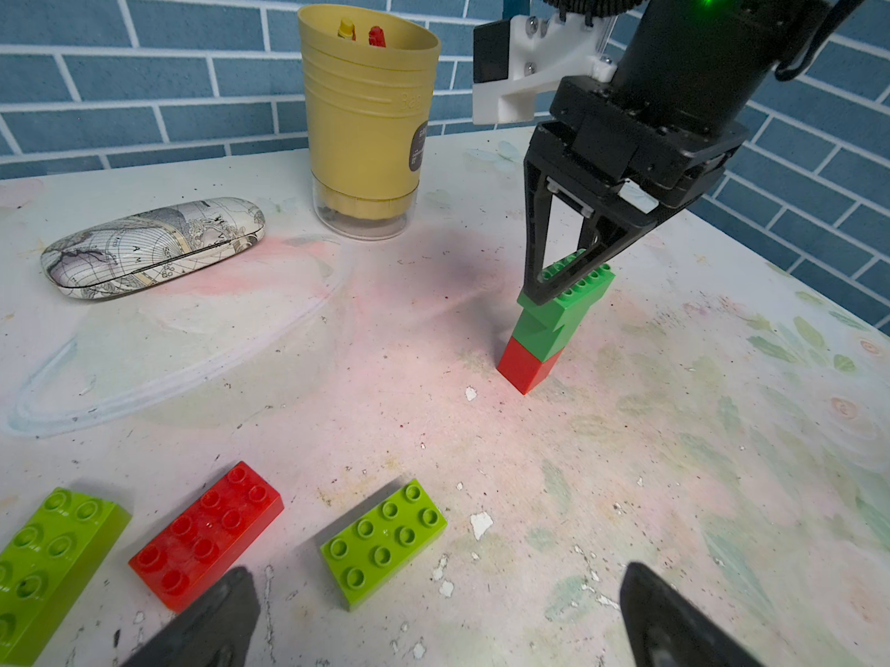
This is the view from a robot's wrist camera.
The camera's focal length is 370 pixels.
From the camera's view, which side of the lego near column 186, row 559 should I push, left or right, to slide it toward the long green brick near column 367, row 552?
A. right
B. left
B.
If a tool must reach the long green brick near column 367, row 552 from the side not facing the lego near column 186, row 559, is that right or left, from the camera's view?
A. right
B. left
A.
